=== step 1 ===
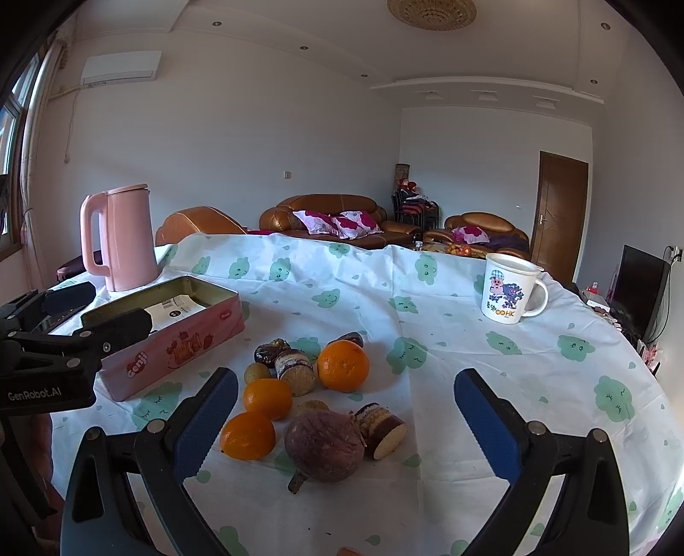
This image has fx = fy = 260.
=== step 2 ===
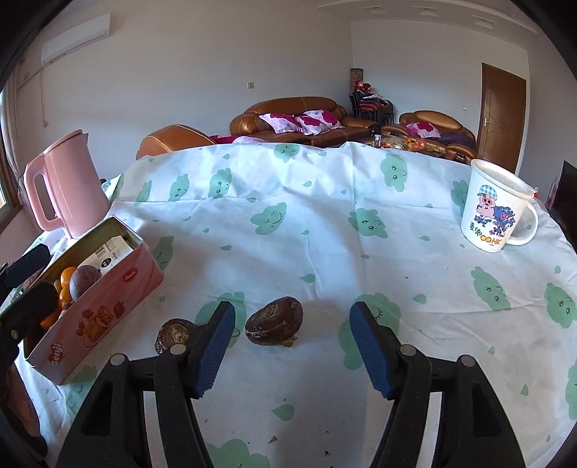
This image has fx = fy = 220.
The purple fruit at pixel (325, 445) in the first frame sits 13 centimetres from the camera.
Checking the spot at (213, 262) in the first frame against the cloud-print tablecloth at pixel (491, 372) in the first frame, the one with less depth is the cloud-print tablecloth at pixel (491, 372) in the first frame.
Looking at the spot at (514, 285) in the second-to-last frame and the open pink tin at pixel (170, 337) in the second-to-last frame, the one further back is the spot at (514, 285) in the second-to-last frame.
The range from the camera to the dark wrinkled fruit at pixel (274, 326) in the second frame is 13 centimetres.
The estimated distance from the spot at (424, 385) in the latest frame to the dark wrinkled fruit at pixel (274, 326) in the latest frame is 10 centimetres.
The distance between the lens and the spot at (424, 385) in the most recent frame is 5 centimetres.
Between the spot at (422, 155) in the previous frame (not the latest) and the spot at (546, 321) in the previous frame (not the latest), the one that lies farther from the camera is the spot at (422, 155) in the previous frame (not the latest).
